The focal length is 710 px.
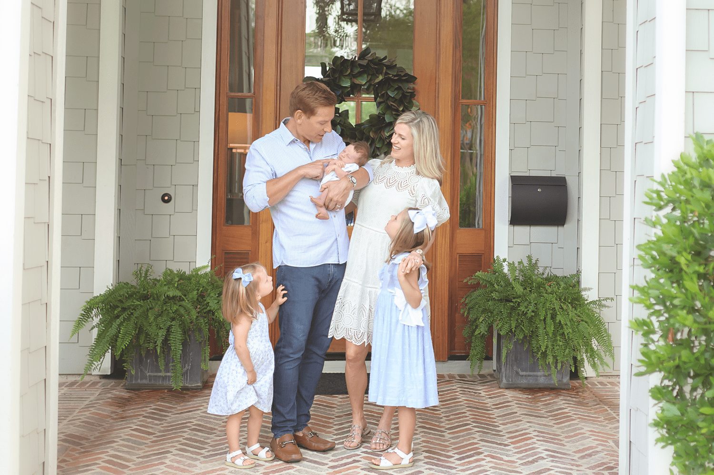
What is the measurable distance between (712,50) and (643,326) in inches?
43.6

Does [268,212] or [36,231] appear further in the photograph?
[268,212]

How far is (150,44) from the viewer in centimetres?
474

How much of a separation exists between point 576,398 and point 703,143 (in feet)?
8.08

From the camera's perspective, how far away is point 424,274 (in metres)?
3.25

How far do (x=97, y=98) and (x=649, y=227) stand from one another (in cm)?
347

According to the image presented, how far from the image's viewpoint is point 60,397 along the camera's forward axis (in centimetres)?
416

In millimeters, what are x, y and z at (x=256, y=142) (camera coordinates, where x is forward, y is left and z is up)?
(3318, 470, 446)

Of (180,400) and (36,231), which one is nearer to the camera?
(36,231)

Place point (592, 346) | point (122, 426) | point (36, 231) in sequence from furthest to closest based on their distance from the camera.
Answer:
point (592, 346) > point (122, 426) > point (36, 231)

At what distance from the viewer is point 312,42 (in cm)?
485

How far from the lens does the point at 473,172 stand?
493 centimetres

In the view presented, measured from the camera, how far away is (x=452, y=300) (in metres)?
4.92

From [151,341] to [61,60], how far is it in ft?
6.02

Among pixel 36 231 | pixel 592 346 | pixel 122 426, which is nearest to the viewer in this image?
pixel 36 231

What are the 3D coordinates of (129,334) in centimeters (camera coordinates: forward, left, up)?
(402, 129, -55)

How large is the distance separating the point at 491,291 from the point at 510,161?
3.12 ft

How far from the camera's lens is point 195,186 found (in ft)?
15.6

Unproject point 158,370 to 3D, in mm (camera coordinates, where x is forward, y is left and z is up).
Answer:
(4371, 1226, -820)

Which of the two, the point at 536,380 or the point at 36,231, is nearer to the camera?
the point at 36,231

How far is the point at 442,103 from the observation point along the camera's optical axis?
15.9 ft

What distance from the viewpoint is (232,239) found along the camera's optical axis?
15.9 ft

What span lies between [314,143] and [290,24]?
176 cm
